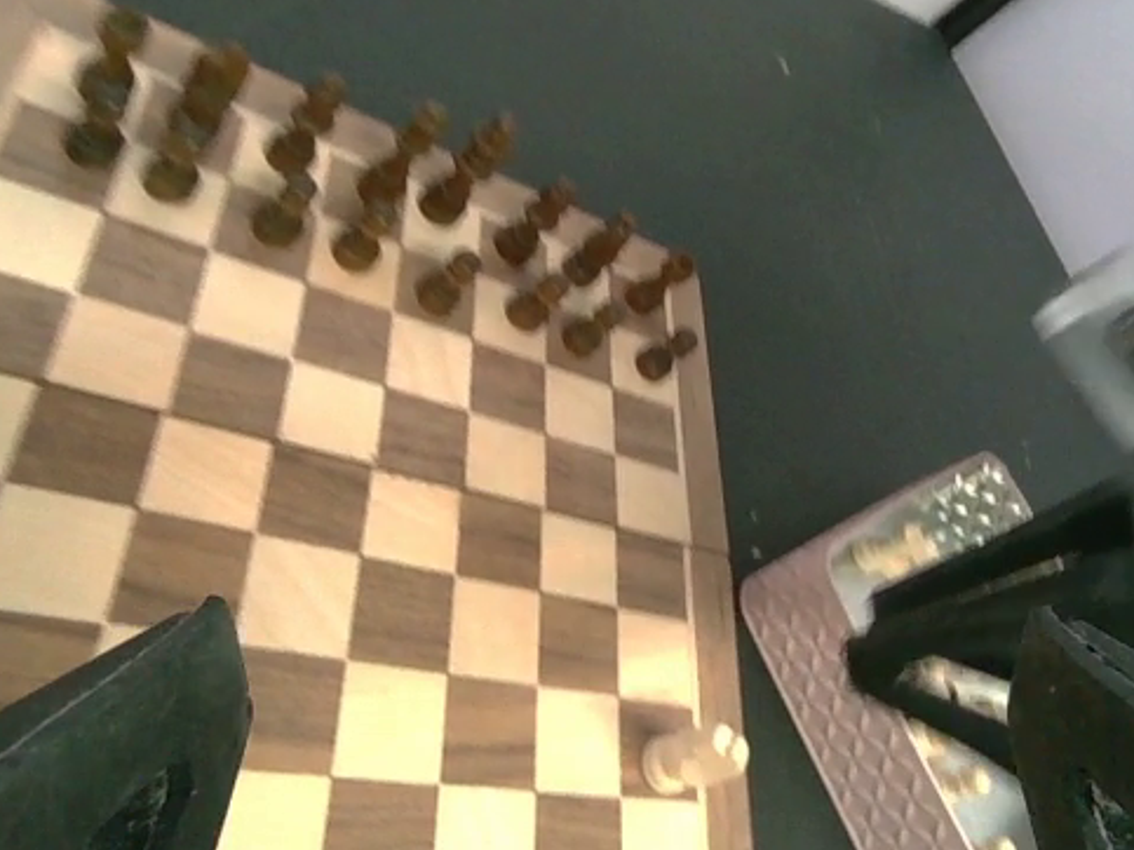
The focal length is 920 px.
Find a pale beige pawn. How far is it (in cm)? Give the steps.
Location: (698, 754)
Edges: (688, 730), (701, 787)
Size in pixels = √((701 − 688)² + (787 − 730)²) = 58 px
Actual size ≈ 1.7 cm
Distance = focal length × actual size ÷ size in pixels = 920 × 1.7 ÷ 58 = 27.0 cm
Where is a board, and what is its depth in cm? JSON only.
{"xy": [144, 412], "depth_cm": 24.8}
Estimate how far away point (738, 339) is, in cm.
46.6
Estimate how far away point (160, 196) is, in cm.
28.0
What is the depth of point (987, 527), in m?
0.478
